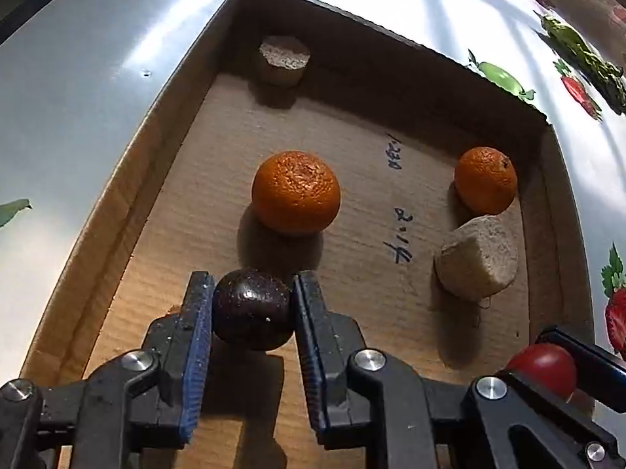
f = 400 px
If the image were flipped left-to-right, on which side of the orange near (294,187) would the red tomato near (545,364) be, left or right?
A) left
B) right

A

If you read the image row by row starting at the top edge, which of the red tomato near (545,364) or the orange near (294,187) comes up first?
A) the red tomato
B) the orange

B

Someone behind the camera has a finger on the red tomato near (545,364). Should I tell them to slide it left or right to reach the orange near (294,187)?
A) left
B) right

A

